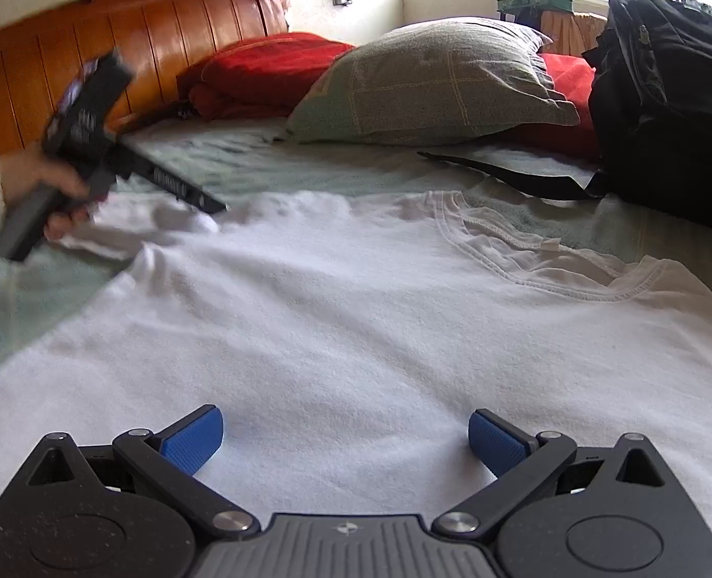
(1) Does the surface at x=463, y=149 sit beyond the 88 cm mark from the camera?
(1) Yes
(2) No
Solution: 2
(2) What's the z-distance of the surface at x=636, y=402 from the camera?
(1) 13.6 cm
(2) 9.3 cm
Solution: 1
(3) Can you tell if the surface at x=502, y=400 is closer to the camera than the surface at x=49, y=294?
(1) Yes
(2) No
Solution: 1
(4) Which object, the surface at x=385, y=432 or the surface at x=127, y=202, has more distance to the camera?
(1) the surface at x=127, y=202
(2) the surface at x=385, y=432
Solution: 1
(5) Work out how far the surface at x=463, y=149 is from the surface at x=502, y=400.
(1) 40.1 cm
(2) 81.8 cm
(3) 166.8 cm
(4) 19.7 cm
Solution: 1
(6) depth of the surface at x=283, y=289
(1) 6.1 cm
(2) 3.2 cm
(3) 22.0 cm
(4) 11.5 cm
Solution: 3
